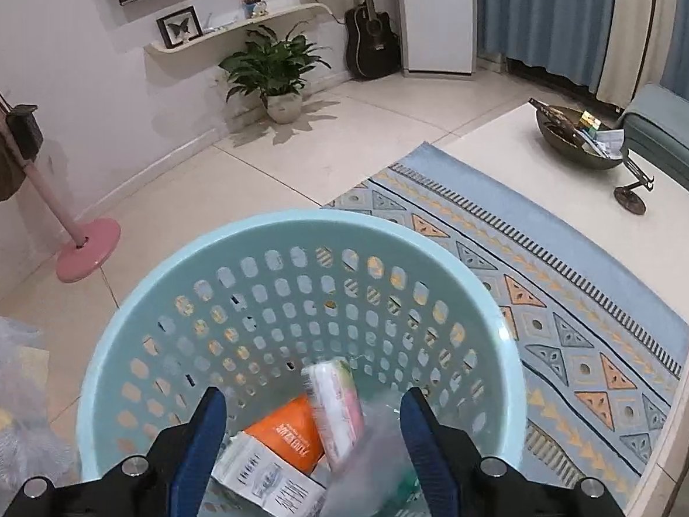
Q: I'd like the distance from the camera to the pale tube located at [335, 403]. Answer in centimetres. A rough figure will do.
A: 33 cm
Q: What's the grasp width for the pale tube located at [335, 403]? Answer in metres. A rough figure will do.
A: 0.04 m
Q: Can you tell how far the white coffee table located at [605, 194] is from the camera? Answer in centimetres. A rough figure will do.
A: 57 cm
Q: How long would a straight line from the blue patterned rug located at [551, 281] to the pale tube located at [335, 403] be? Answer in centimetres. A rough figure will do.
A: 40 cm
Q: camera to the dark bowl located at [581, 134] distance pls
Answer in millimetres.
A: 594 mm
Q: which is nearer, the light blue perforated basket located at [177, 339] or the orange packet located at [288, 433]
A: the light blue perforated basket
